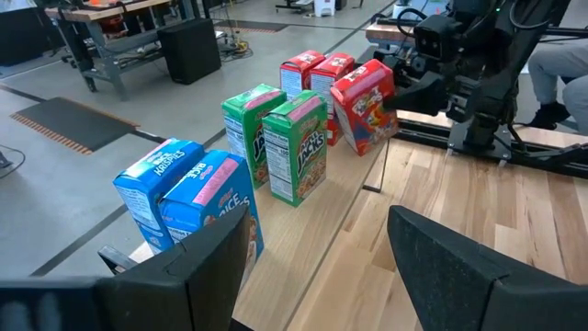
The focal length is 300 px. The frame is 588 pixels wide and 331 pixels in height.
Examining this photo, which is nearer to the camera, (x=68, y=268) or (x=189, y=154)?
(x=189, y=154)

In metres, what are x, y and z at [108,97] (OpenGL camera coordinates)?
(-2.047, 0.767, -3.228)

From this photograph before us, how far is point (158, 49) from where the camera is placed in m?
3.572

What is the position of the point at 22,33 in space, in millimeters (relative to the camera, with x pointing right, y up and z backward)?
(-3795, 1865, -4097)

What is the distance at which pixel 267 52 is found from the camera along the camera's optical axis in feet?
13.572

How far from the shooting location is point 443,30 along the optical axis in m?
0.381

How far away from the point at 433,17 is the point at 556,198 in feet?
1.437

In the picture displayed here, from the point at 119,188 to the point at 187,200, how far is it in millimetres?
74

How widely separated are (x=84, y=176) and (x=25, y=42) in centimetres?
354.7

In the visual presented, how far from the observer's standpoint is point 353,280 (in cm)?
45.6

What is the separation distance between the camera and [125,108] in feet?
9.787

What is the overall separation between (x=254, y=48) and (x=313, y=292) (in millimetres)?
4403

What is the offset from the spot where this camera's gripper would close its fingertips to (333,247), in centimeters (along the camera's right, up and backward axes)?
(5.5, -11.6, -39.6)

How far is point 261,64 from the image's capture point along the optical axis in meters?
3.789

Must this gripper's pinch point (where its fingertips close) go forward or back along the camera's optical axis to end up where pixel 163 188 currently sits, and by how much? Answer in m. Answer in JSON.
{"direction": "forward", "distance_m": 0.139}

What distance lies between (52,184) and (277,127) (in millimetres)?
2445

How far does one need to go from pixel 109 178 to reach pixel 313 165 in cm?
217.2

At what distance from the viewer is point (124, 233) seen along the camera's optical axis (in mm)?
1677

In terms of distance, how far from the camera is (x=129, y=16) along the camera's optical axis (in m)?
2.984

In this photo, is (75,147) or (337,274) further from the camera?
(75,147)

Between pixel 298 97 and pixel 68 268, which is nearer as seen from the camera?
pixel 298 97

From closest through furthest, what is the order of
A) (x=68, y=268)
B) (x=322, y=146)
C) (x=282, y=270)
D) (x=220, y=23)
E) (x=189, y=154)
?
(x=189, y=154) → (x=282, y=270) → (x=322, y=146) → (x=68, y=268) → (x=220, y=23)

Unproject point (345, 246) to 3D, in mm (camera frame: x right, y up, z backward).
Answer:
(85, -134, -506)

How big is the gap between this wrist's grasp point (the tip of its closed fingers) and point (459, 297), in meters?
0.052

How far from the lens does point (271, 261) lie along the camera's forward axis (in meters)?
0.318

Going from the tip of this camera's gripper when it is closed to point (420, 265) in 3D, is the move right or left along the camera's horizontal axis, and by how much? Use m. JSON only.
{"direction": "right", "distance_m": 0.025}

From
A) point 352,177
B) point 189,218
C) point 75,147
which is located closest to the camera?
point 189,218
